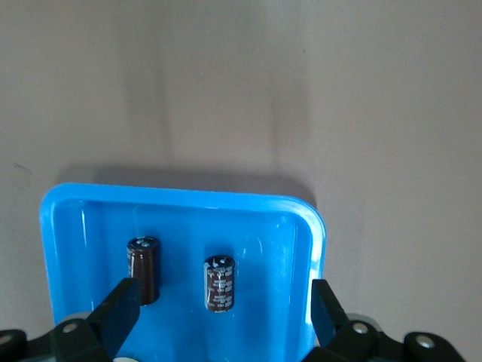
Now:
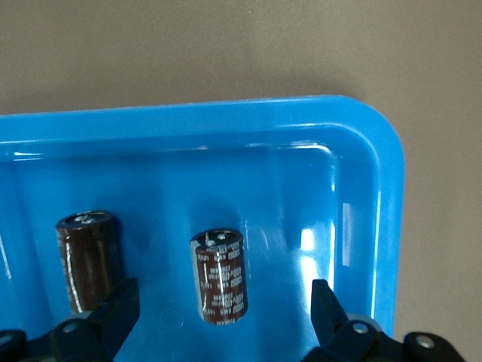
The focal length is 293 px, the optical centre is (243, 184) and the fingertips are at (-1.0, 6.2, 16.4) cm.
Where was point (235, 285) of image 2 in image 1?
[227, 290]
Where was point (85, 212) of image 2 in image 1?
[141, 237]
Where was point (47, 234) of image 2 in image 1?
[116, 246]
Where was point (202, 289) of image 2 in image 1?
[208, 291]
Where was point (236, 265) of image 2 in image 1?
[229, 279]
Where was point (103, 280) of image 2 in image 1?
[150, 282]
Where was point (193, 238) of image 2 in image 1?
[206, 260]
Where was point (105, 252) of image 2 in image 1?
[153, 264]
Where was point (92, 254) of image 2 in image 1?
[145, 265]
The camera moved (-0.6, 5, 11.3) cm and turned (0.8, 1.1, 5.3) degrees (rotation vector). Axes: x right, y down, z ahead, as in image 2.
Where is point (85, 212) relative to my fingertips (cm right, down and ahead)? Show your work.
Match in image 1: (141, 237)
Lens distortion: small
With the camera's turn undone = (141, 237) rotated by (-0.8, -1.1, -5.3) degrees = (140, 251)
Parallax in x = 140 - 85 = 55 px
Pixels from centre = 140 - 243 = -103 px
Depth = (focal length * move right - pixels from centre * move ahead) / parallax = (293 * (-0.6) - (-103) * 11.3) / 55 = (-175.8 - (-1163.9)) / 55 = 988.1 / 55 = 18.0 cm
Right of the camera = (x - centre x) * depth / focal length = (85 - 243) * 18.0 / 293 = -9.7 cm
Down from the camera = (y - centre y) * depth / focal length = (212 - 184) * 18.0 / 293 = 1.7 cm
From the fingertips = (right, down, depth) - fingertips = (-9.7, 1.7, 18.0) - (-1.0, 6.2, 16.4) = (-8.7, -4.5, 1.6) cm
Between the fingers? no
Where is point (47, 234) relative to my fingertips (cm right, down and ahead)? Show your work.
Match in image 1: (116, 246)
Lens distortion: small
With the camera's turn undone = (116, 246) rotated by (-0.8, -1.1, -5.3) degrees = (115, 263)
Parallax in x = 115 - 47 = 68 px
Pixels from centre = 115 - 243 = -128 px
Depth = (focal length * move right - pixels from centre * move ahead) / parallax = (293 * (-0.6) - (-128) * 11.3) / 68 = (-175.8 - (-1446.4)) / 68 = 1270.6 / 68 = 18.7 cm
Right of the camera = (x - centre x) * depth / focal length = (47 - 243) * 18.7 / 293 = -12.5 cm
Down from the camera = (y - centre y) * depth / focal length = (234 - 184) * 18.7 / 293 = 3.2 cm
From the fingertips = (right, down, depth) - fingertips = (-12.5, 3.2, 18.7) - (-1.0, 6.2, 16.4) = (-11.5, -3.0, 2.3) cm
Between the fingers? no
